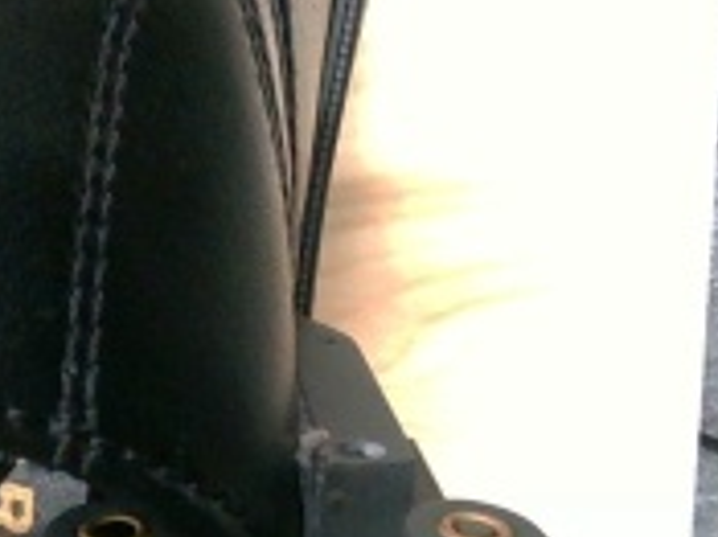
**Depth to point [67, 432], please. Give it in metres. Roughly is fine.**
Around 0.07 metres

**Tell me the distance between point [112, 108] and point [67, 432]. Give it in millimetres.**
Around 29 millimetres

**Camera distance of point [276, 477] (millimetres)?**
Around 90 millimetres

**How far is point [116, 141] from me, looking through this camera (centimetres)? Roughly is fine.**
Around 8 centimetres

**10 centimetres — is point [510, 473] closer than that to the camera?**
No

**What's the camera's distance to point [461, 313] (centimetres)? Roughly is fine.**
Around 18 centimetres

